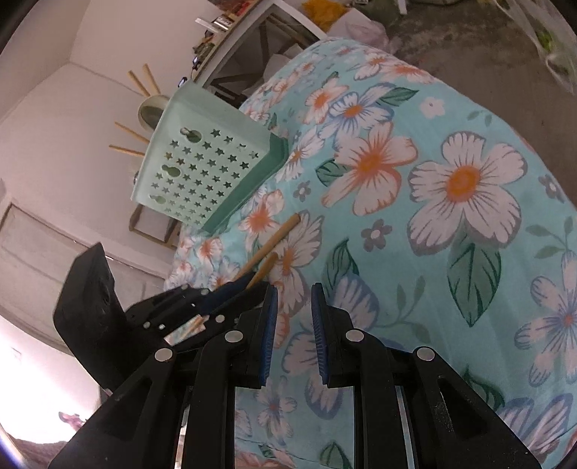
**Give me the range from the camera to pixel <456, 362>. No need to be exact. Reply in plain English.**
The photo places pixel <456, 362> at a depth of 2 inches.

**Give me the range from the camera to pixel <316, 49>. No need to be exact. Reply in plain English.**
The photo places pixel <316, 49> at a depth of 12 inches.

**Give me the range from the camera to pixel <215, 115>. No need to be exact. Reply in plain English.**
The photo places pixel <215, 115> at a depth of 8 inches.

**Give me the range from the camera to pixel <482, 203>. No need to be exact. Reply in plain English.**
The photo places pixel <482, 203> at a depth of 3 inches.

**Give me the range from the camera to pixel <462, 198>. No need to be exact. Reply in plain English.**
The photo places pixel <462, 198> at a depth of 3 inches.

**Give me the range from the camera to pixel <434, 317>. No need to be exact. Reply in plain English.**
The photo places pixel <434, 317> at a depth of 3 inches.

**Can you measure pixel <338, 360> to pixel <482, 203>? No need to be exact. Reply in plain English.**
Pixel <338, 360> and pixel <482, 203> are 3 inches apart.

**Is pixel <338, 360> less than 2 inches from the camera?**
no

